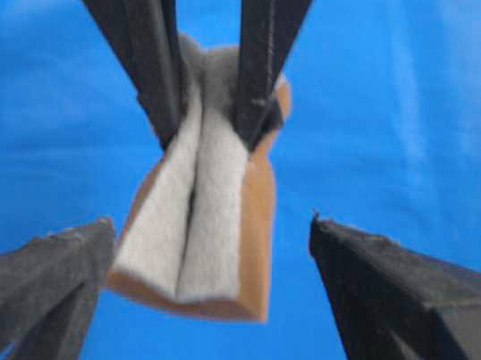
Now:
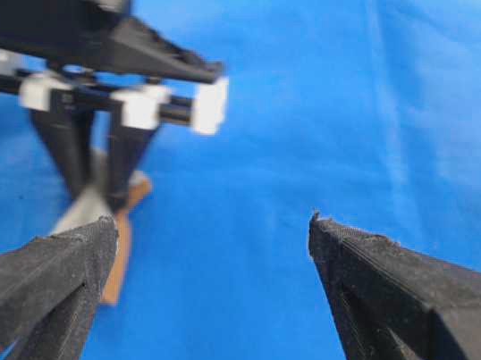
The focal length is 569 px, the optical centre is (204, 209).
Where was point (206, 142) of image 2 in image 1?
hidden
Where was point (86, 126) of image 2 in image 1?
moved
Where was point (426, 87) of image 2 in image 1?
[450, 38]
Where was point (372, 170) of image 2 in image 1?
[385, 142]
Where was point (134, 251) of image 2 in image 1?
hidden
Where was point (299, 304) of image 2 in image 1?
[300, 304]
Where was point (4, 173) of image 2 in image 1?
out of view
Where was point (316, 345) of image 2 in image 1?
[320, 351]
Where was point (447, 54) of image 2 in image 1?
out of view
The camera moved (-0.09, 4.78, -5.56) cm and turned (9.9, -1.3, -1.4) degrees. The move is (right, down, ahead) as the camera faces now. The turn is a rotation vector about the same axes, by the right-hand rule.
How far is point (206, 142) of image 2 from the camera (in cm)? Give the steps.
Match in image 1: hidden, so can't triangulate
Estimated depth ≈ 41.4 cm
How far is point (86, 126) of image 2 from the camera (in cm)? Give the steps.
Match in image 1: it moved, so can't triangulate
Estimated depth ≈ 32.8 cm
